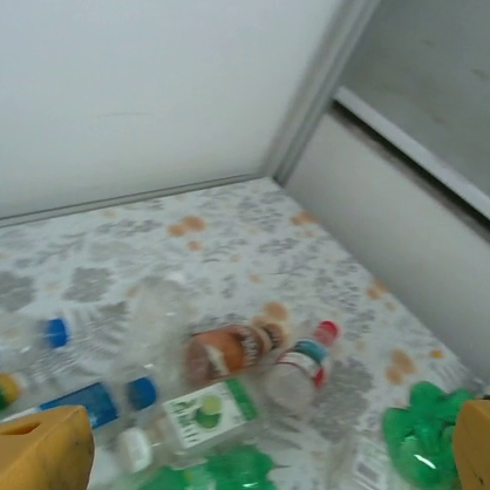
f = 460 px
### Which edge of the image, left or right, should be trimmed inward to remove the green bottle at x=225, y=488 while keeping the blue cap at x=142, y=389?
right

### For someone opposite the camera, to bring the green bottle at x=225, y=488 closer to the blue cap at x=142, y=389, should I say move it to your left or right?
right

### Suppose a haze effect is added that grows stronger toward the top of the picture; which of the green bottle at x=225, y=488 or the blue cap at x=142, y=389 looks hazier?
the blue cap

